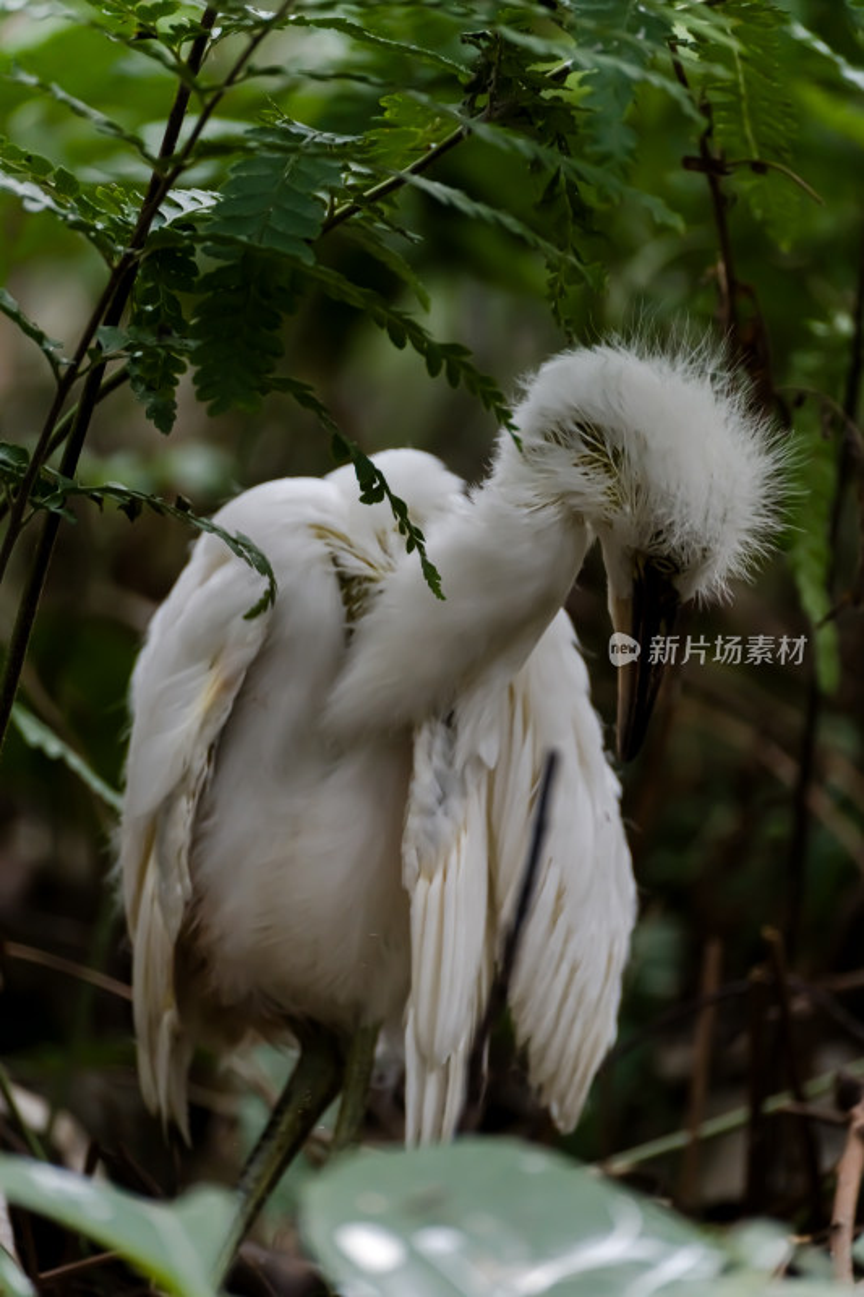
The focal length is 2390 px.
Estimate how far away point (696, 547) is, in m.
0.708
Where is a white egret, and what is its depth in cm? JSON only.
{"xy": [420, 735], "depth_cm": 76.6}
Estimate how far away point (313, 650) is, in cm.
77.9
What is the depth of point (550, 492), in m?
0.723
